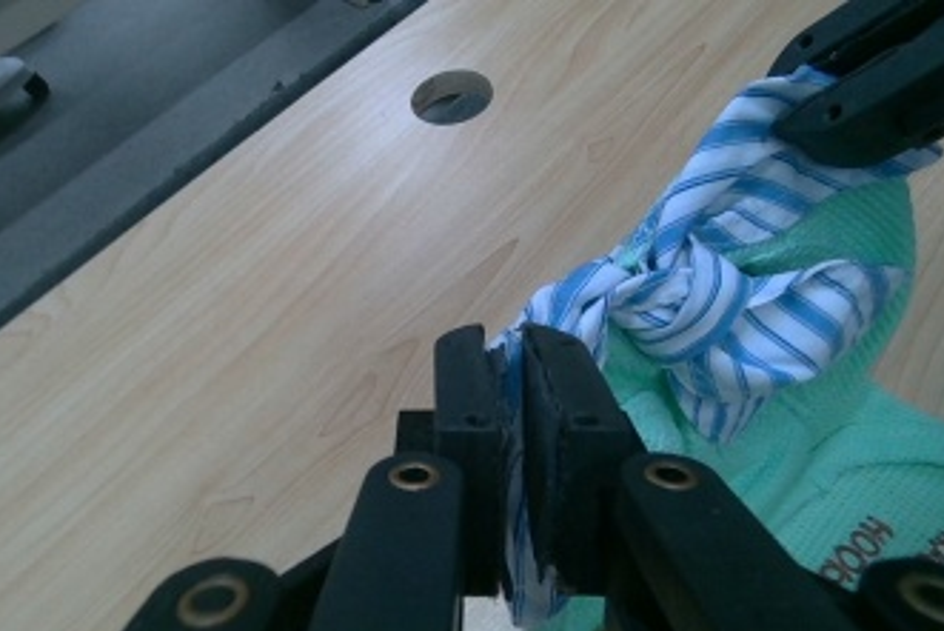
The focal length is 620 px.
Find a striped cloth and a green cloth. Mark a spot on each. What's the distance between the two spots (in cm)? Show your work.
Striped cloth: pixel (742, 335), depth: about 11.2 cm
Green cloth: pixel (868, 483), depth: about 21.3 cm
Gap across the image: about 10.6 cm
Depth gap = 21.3 - 11.2 = 10.1 cm
Total distance = sqrt(gap across the image^2 + depth gap^2) = sqrt(10.6^2 + 10.1^2) = 14.6 cm
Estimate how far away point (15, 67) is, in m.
1.36
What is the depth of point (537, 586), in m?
0.09
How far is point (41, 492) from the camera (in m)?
0.28
